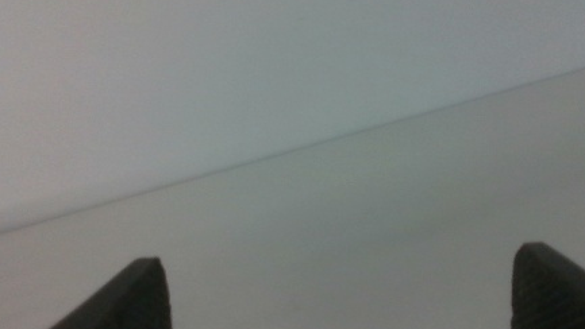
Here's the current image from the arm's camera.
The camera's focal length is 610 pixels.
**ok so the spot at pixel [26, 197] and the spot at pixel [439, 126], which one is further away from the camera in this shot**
The spot at pixel [439, 126].

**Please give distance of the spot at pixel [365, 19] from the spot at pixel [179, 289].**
About 24.7 centimetres.

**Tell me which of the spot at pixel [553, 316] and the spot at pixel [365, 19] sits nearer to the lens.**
The spot at pixel [553, 316].

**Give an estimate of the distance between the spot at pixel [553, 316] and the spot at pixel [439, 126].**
About 44.7 centimetres.

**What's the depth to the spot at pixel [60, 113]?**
About 43.7 centimetres.

